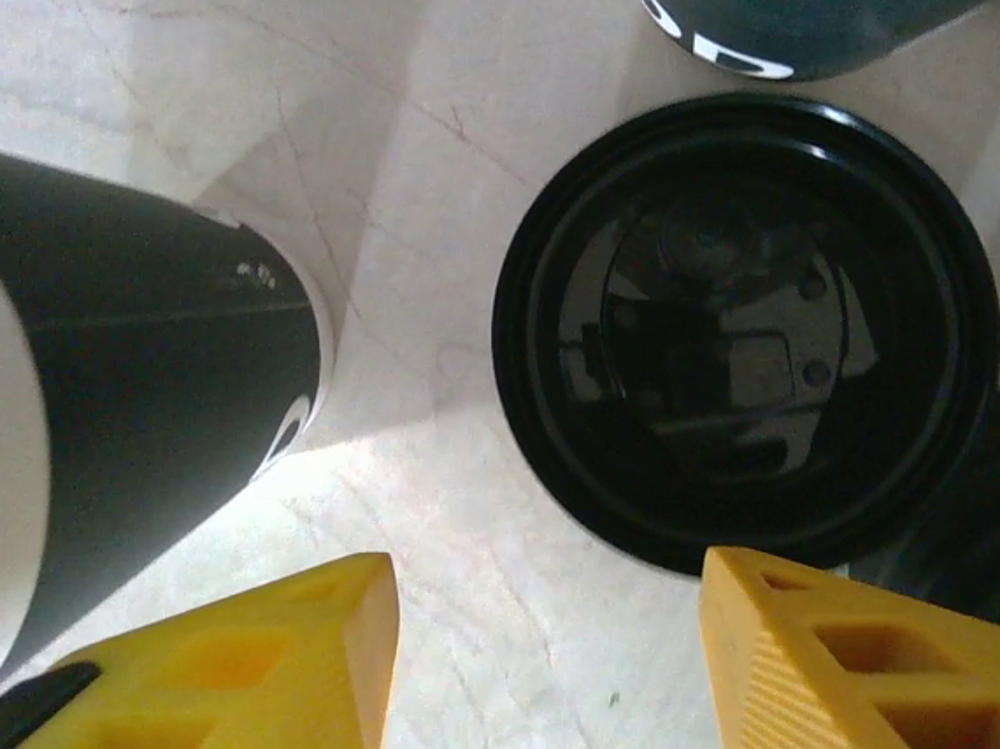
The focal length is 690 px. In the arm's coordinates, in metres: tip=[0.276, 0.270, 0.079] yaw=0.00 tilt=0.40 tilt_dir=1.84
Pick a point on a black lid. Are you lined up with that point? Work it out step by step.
Black lid: at (746, 328)
Spot straight below the gripper: (568, 500)
Error right in the picture: about 0.036 m
Error up in the picture: about 0.031 m
Picture right, in the arm's axes = (cos(yaw), sin(yaw)) = (cos(0.00), sin(0.00)) = (1.000, 0.000)
Picture up, in the arm's axes = (-sin(yaw), cos(yaw)) = (0.000, 1.000)
Move = error right * picture right + error up * picture up = 0.036 * (1.000, 0.000) + 0.031 * (0.000, 1.000) = (0.036, 0.031) m
New position = tip + move = (0.276, 0.270) + (0.036, 0.031) = (0.312, 0.301) m
Length of the move = sqrt(0.036^2 + 0.031^2) = 0.048 m
Lined up (within 0.02 m)? 0.048 >= 0.02, so no
